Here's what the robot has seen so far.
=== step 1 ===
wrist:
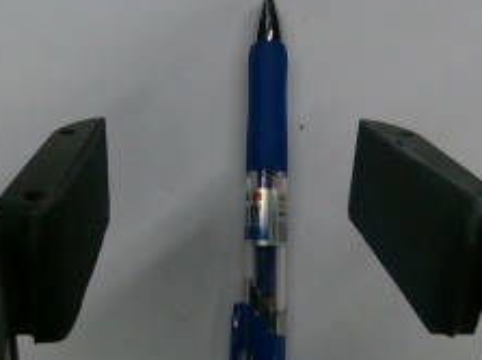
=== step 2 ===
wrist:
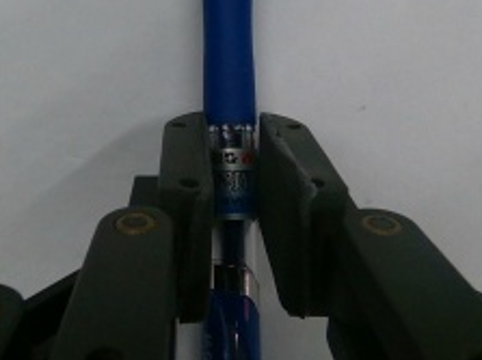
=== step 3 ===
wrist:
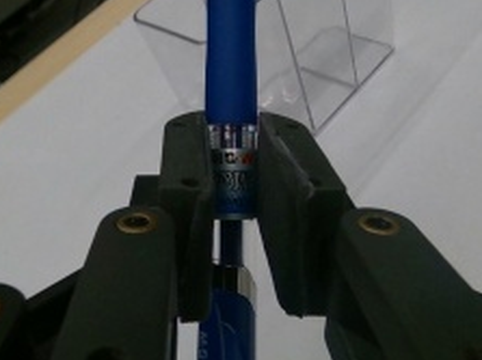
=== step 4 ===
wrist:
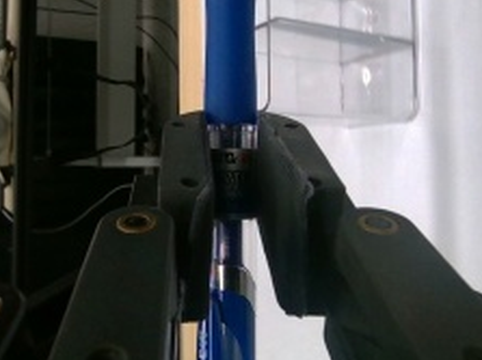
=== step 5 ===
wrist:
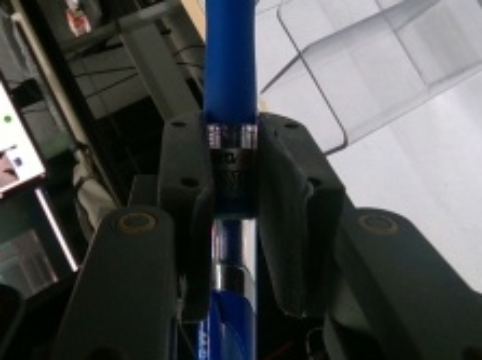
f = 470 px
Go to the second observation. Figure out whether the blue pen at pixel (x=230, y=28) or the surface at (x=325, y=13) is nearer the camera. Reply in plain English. I'd say the blue pen at pixel (x=230, y=28).
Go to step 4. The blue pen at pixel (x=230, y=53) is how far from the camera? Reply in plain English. About 9.0 cm.
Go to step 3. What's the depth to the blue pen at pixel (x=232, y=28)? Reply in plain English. About 9.0 cm.
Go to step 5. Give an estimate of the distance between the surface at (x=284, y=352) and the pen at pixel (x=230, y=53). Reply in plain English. Around 204.2 cm.
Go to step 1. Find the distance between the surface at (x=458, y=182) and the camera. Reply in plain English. The camera is 7.8 cm from the surface at (x=458, y=182).
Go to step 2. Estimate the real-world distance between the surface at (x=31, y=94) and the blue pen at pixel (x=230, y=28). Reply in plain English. It comes to 5.1 cm.
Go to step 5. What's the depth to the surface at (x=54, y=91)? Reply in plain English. The depth is 123.7 cm.
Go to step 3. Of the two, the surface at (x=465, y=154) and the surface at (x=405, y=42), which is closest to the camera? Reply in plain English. Looks like the surface at (x=465, y=154).
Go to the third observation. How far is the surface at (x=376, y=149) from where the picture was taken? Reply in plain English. 26.0 cm or so.
